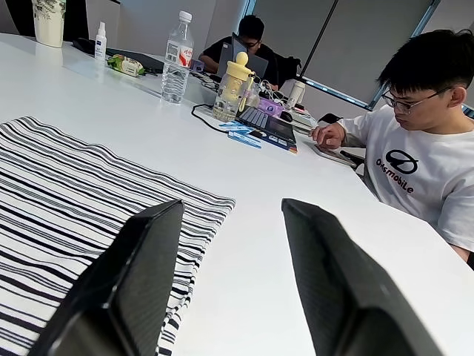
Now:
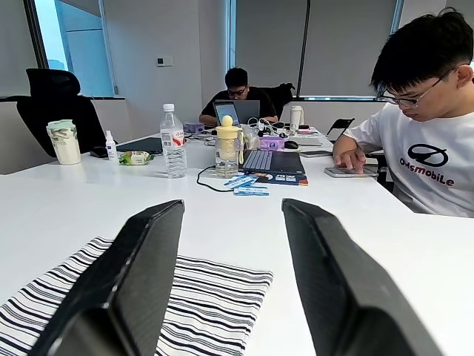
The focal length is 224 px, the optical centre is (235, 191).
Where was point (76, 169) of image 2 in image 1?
[54, 53]
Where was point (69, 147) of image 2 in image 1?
[53, 25]
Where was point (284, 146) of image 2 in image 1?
[280, 114]
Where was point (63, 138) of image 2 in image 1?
[48, 10]
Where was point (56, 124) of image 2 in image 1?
out of view
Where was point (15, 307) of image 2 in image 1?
out of view
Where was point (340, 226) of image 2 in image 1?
on the gripper
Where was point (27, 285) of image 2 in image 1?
out of view
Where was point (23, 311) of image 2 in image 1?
out of view
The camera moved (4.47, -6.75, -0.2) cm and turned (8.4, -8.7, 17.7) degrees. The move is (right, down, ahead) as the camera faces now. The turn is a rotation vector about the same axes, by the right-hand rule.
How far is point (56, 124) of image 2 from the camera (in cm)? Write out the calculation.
Match in image 1: out of view, so can't triangulate
Estimated depth ≈ 82.1 cm
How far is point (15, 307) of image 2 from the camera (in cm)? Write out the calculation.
Match in image 1: out of view, so can't triangulate
Estimated depth ≈ 27.7 cm
